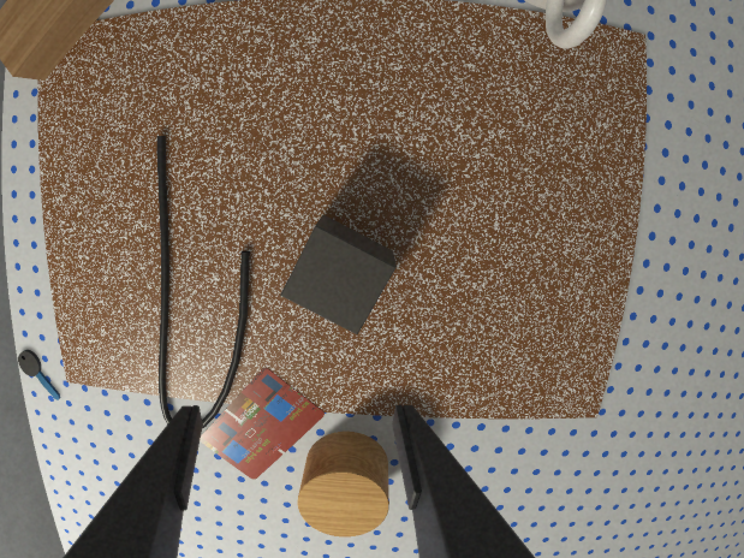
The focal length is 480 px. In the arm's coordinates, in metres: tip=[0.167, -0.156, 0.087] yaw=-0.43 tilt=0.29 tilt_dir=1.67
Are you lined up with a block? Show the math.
Block: pixel (339, 274)
Going straight down, the gripper lands at: (331, 289)
Offset right in the image: about 0.004 m
Offset up in the image: about 0.008 m
Image right, in the arm's axes = (cos(yaw), sin(yaw)) = (cos(-0.43), sin(-0.43)) = (0.909, -0.417)
Image up, in the arm's axes = (-sin(yaw), cos(yaw)) = (0.417, 0.909)
Move = offset right * image right + offset up * image up = 0.004 * (0.909, -0.417) + 0.008 * (0.417, 0.909) = (0.007, 0.006) m
Target = tip + move = (0.167, -0.156) + (0.007, 0.006) = (0.174, -0.150) m
Distance to move = sqrt(0.007^2 + 0.006^2) = 0.009 m
Lined up (within 0.02 m)? 0.009 < 0.02, so yes
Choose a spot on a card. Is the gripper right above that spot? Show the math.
Card: pixel (261, 423)
Going straight down, the gripper lands at: (331, 289)
Offset right in the image: about -0.050 m
Offset up in the image: about -0.114 m
Image right, in the arm's axes = (cos(yaw), sin(yaw)) = (cos(-0.43), sin(-0.43)) = (0.909, -0.417)
Image up, in the arm's axes = (-sin(yaw), cos(yaw)) = (0.417, 0.909)
Move = offset right * image right + offset up * image up = -0.050 * (0.909, -0.417) + (-0.114) * (0.417, 0.909) = (-0.093, -0.083) m
Target = tip + move = (0.167, -0.156) + (-0.093, -0.083) = (0.074, -0.239) m
Distance to move = sqrt((-0.093)^2 + (-0.083)^2) = 0.125 m
Lined up (within 0.02 m)? 0.125 >= 0.02, so no
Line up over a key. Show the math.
Key: pixel (34, 369)
Going straight down, the gripper lands at: (331, 289)
Offset right in the image: about -0.244 m
Offset up in the image: about -0.092 m
Image right, in the arm's axes = (cos(yaw), sin(yaw)) = (cos(-0.43), sin(-0.43)) = (0.909, -0.417)
Image up, in the arm's axes = (-sin(yaw), cos(yaw)) = (0.417, 0.909)
Move = offset right * image right + offset up * image up = -0.244 * (0.909, -0.417) + (-0.092) * (0.417, 0.909) = (-0.260, 0.018) m
Target = tip + move = (0.167, -0.156) + (-0.260, 0.018) = (-0.093, -0.138) m
Distance to move = sqrt((-0.260)^2 + 0.018^2) = 0.261 m
Lined up before the move (within 0.02 m)? 0.261 >= 0.02, so no
